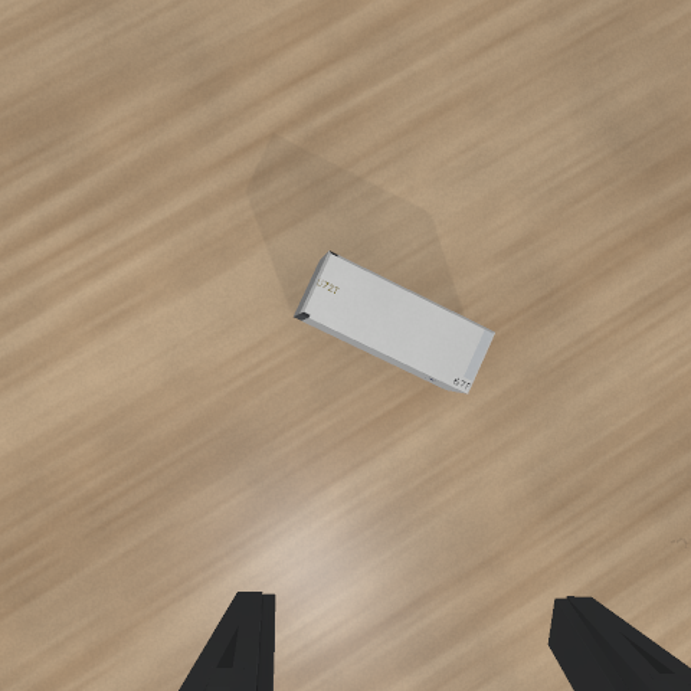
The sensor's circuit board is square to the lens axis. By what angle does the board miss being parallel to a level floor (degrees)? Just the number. 11
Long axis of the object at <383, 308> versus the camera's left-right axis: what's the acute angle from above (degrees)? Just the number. 25
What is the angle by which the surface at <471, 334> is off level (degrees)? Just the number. 0
